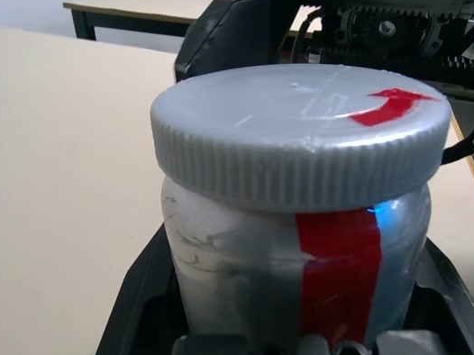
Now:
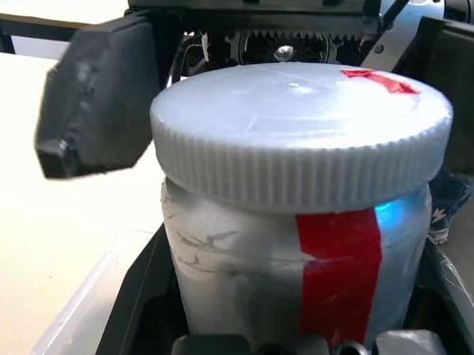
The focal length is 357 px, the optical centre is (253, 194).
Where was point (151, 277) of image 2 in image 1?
on the gripper
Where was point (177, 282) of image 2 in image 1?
on the gripper
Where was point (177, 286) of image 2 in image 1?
on the gripper
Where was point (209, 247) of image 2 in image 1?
moved
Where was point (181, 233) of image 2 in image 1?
on the gripper
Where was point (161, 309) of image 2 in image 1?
on the gripper
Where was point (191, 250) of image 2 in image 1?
on the gripper
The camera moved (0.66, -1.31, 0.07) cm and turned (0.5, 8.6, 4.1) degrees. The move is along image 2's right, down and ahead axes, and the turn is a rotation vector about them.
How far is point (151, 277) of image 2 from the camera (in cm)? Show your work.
Match in image 1: it moves with the camera, so can't triangulate
Estimated depth ~ 8.6 cm
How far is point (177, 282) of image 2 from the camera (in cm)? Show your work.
Match in image 1: it moves with the camera, so can't triangulate
Estimated depth ~ 8.5 cm
